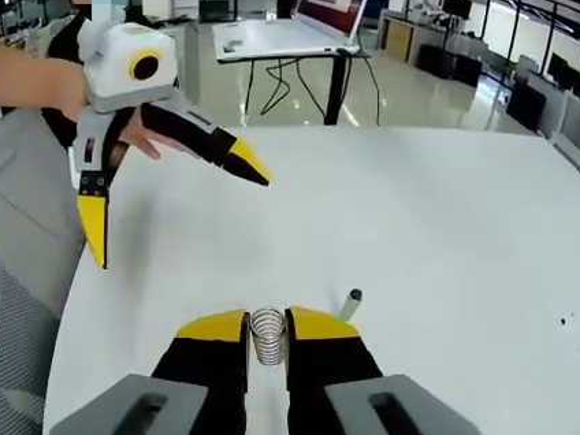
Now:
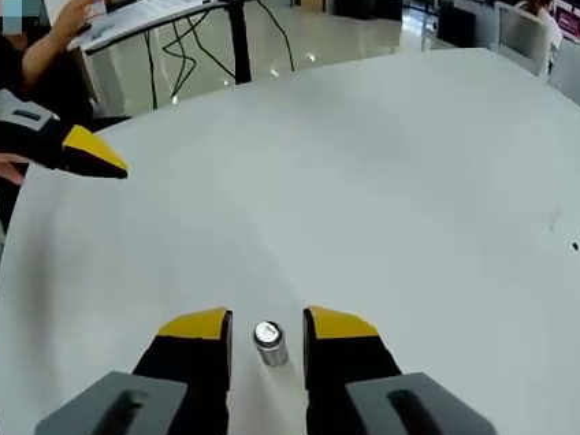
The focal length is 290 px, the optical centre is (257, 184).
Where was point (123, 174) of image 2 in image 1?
[265, 183]
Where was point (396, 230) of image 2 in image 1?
[432, 272]
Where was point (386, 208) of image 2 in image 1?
[429, 255]
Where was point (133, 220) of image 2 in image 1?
[239, 214]
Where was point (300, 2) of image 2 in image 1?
[385, 46]
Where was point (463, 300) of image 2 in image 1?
[466, 333]
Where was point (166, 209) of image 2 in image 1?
[268, 213]
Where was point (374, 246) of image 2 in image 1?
[415, 279]
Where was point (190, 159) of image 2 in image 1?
[290, 179]
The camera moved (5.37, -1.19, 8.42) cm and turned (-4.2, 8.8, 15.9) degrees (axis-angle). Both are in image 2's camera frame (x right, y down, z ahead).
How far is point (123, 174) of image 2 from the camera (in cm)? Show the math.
Same point in image 1: (265, 183)
Lens distortion: too large to triangulate
Depth ≈ 16.9 cm
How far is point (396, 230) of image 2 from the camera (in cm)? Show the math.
Same point in image 1: (432, 272)
Lens distortion: too large to triangulate
Depth ≈ 22.7 cm
